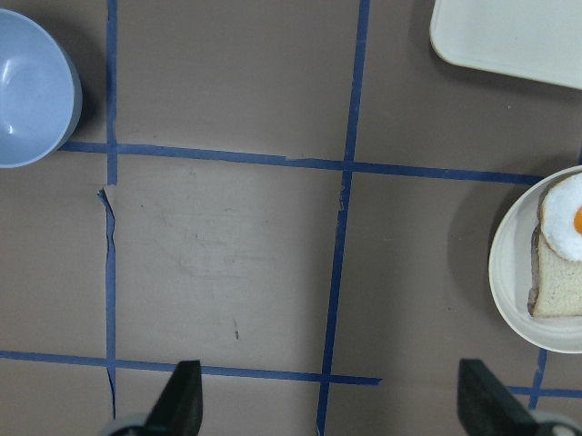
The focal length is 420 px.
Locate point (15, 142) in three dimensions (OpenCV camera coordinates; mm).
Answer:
(-271, -76, 410)

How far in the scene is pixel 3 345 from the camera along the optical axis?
1.523 feet

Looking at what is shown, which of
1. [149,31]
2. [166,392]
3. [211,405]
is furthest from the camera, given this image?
[211,405]

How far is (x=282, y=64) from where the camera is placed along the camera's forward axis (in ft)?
1.35

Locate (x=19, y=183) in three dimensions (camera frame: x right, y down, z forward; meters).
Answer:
(-0.281, -0.037, 0.431)

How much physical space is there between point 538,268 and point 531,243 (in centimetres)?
2.6

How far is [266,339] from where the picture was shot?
465mm

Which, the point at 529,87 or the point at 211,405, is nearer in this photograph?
the point at 529,87

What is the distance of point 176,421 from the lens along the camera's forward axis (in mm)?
115

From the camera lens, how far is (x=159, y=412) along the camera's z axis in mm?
113

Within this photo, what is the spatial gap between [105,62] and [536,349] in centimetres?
54.7

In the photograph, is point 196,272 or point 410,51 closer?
point 410,51

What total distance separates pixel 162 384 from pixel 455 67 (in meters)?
0.46

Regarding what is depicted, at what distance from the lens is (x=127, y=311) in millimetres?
458

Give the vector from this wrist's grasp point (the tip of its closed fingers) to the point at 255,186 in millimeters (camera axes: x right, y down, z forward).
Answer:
(-51, -92, 273)

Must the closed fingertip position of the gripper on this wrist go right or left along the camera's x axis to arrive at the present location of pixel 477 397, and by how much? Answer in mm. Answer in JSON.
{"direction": "right", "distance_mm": 44}

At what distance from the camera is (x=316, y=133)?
0.42 m

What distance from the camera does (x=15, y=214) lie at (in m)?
0.44

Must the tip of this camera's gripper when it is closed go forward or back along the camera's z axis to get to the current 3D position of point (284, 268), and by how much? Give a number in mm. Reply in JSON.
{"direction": "forward", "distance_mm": 290}

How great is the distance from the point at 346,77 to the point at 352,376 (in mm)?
322

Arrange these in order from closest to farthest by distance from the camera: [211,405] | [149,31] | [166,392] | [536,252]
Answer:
[166,392] < [149,31] < [536,252] < [211,405]

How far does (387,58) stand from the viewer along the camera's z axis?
41.2cm

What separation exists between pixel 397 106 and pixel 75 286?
387 millimetres

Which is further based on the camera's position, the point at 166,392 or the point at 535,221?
the point at 535,221

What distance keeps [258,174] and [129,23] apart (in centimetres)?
19.0

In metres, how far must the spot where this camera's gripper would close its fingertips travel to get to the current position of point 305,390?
0.34

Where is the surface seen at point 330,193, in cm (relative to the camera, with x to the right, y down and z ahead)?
(3.8, -2.8, 43.5)
